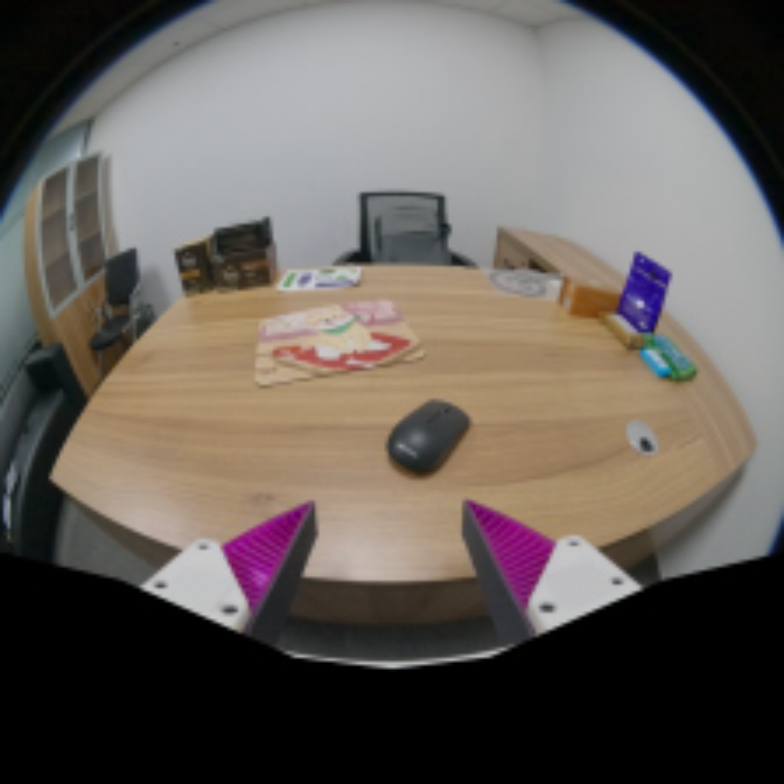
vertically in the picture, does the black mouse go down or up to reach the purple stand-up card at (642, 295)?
up

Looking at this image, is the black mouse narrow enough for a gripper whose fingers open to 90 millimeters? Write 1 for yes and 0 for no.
1

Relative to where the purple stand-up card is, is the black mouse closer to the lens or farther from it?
closer

